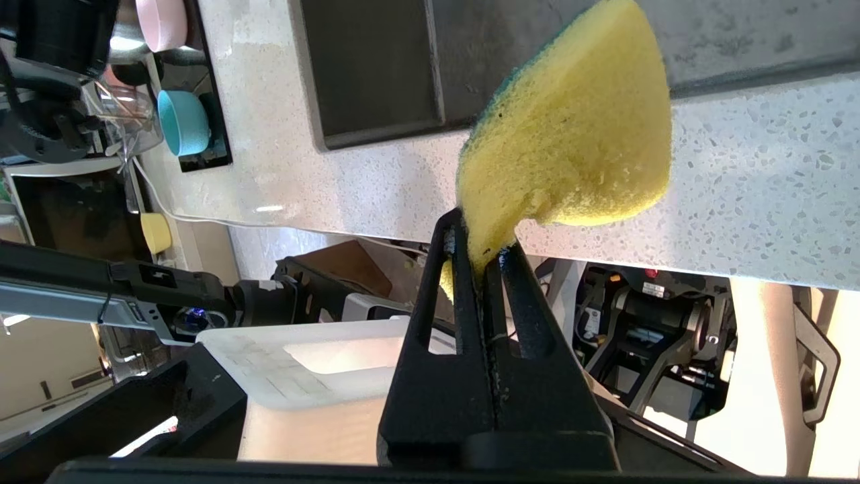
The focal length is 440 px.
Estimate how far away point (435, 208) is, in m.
0.430
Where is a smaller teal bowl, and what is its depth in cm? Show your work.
Pixel: (183, 118)
Edge pixels: (177, 90), (190, 154)
Span in the image = sqrt((190 - 177)^2 + (154 - 90)^2) = 65 px
Actual span: about 11.7 cm
Distance = focal length * actual span / span in the image = 440 * 11.7 / 65 = 79.2 cm
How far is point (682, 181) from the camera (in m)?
0.264
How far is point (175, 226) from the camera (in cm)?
130.0
